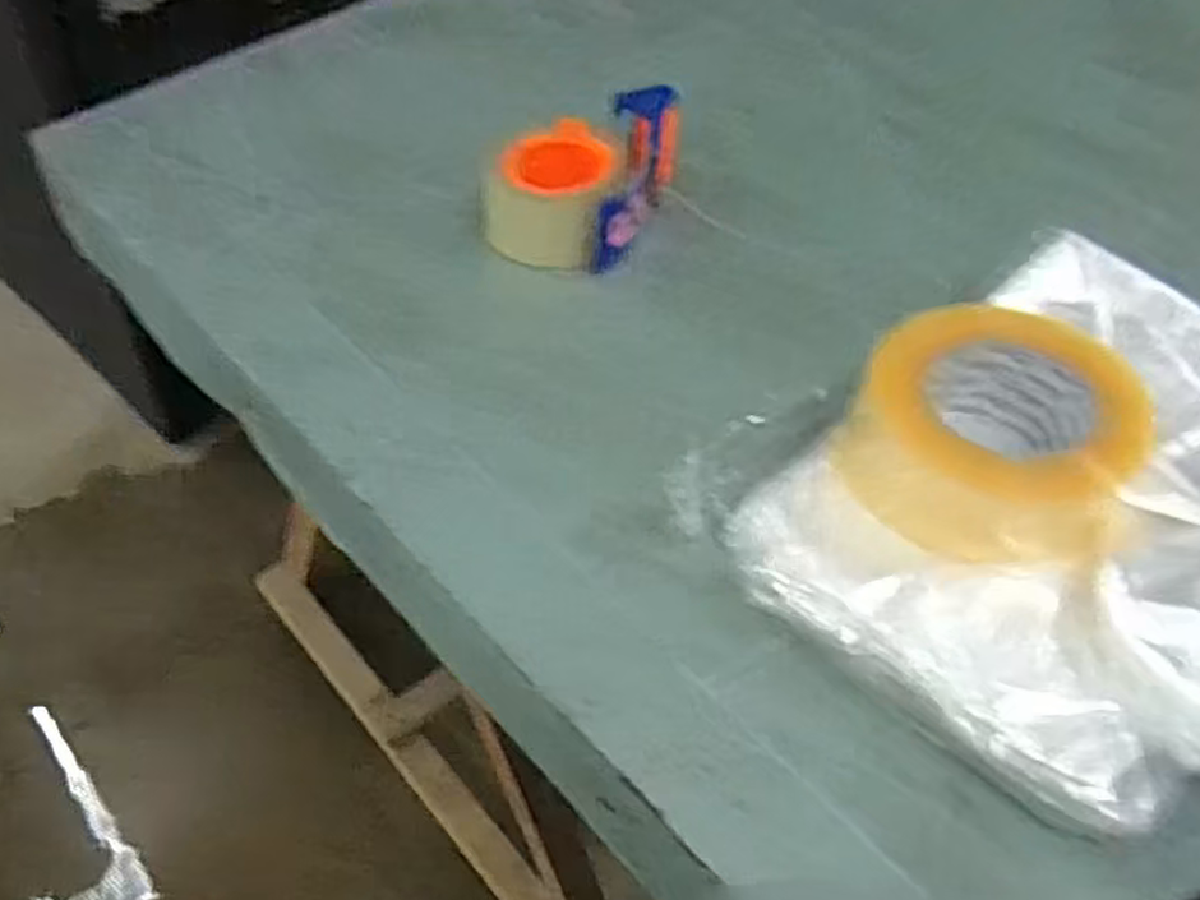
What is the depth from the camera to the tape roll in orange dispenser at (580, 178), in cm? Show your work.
Opposite edges: (487, 180), (671, 178)
Physical span parallel to the image plane ≈ 13.0 cm
Span in the image = √((671 - 487)² + (180 - 178)²) = 184 px
Focal length ≈ 920 px
Depth = focal length · physical span / span in the image = 920 · 13.0 / 184 = 65.0 cm
